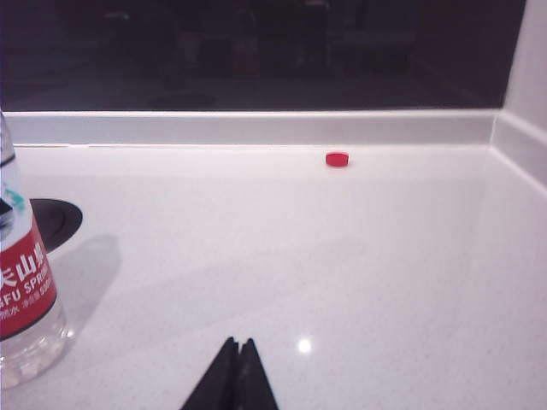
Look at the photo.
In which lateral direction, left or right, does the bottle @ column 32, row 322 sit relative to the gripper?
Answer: Left.
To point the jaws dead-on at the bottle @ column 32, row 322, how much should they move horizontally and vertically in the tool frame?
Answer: 5.2in left; 3.5in down.
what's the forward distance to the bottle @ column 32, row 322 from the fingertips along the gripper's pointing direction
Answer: About 3.4in.
